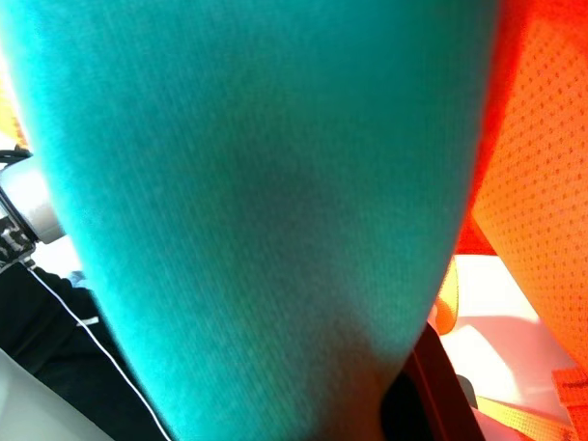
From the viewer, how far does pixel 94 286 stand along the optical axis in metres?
0.058

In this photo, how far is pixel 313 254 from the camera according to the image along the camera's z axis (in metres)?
0.056

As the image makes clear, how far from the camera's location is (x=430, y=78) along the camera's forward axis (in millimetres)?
59

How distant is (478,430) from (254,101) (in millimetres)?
62

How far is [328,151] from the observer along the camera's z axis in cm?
5.6

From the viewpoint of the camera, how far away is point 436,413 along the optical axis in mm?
61

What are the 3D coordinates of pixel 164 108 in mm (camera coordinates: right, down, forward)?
(-17, -15, 50)

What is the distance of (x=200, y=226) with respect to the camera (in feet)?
0.171

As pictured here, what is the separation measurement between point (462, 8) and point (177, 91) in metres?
0.044

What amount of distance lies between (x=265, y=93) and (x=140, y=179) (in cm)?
2.1

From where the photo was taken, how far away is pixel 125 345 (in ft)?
0.201

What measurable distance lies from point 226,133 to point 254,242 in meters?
0.016

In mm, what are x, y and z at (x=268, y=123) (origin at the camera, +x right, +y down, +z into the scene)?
(-4, -14, 54)

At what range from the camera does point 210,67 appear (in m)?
0.051

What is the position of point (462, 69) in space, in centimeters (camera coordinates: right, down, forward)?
(2.7, -2.4, 6.0)

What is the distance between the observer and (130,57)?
0.049 metres

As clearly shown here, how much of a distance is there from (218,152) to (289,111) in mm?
12
